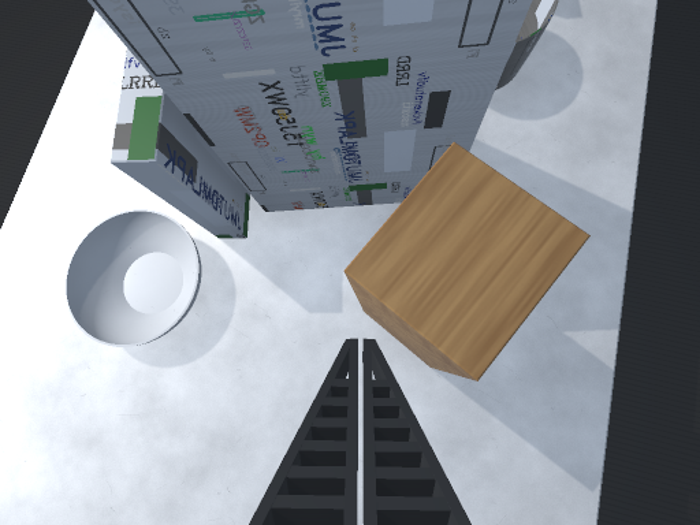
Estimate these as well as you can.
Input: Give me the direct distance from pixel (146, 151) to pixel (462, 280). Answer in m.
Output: 0.18 metres.
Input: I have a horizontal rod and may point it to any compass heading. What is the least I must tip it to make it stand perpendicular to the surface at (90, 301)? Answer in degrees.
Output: 39°.
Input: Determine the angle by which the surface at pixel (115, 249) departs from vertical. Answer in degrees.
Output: 48°.
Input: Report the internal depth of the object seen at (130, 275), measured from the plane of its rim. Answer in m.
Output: 0.03 metres.
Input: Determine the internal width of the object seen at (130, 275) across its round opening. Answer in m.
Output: 0.11 metres.
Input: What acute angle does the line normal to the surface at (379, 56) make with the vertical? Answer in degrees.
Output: 90°.
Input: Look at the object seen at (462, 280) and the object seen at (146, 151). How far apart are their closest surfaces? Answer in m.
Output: 0.12 metres.
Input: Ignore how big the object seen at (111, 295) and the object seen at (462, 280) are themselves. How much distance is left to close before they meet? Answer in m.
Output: 0.13 metres.
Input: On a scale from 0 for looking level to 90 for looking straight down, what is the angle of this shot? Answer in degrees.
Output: 77°.
